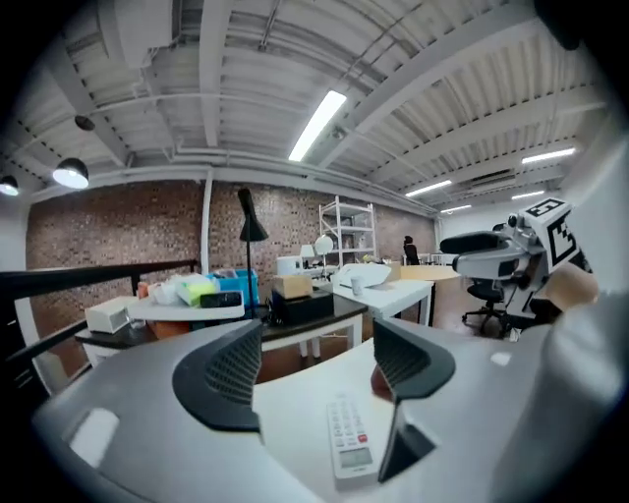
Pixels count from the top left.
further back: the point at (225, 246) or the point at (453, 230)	the point at (453, 230)
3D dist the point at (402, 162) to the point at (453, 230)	3.70 metres
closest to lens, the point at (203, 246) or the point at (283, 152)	the point at (203, 246)
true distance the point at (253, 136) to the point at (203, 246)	1.91 metres
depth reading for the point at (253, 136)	1.96 metres
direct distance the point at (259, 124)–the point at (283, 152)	0.78 metres
